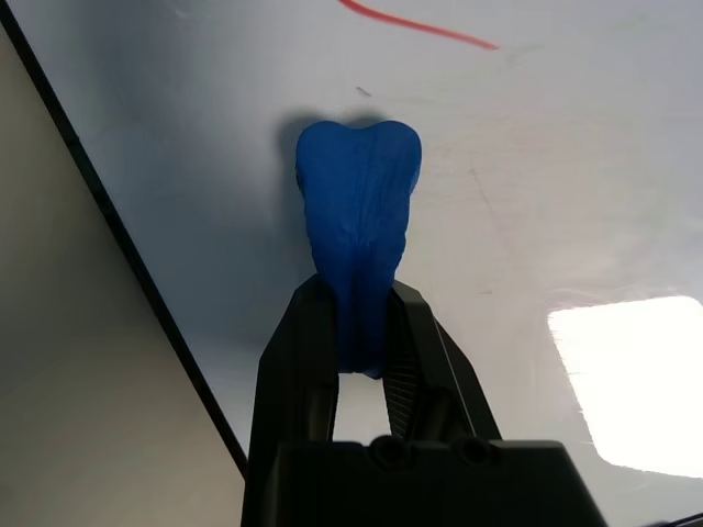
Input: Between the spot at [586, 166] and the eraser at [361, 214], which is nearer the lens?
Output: the eraser at [361, 214]
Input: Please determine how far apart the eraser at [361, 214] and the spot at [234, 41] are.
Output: 7.1 cm
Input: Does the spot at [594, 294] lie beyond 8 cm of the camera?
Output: yes
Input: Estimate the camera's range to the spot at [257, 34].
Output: 13.5 cm
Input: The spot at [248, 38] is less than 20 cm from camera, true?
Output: yes
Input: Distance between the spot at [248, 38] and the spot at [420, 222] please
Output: 8.2 cm
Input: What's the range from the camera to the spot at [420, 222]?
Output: 15.3 cm
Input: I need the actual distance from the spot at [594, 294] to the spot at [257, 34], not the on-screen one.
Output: 15.2 cm
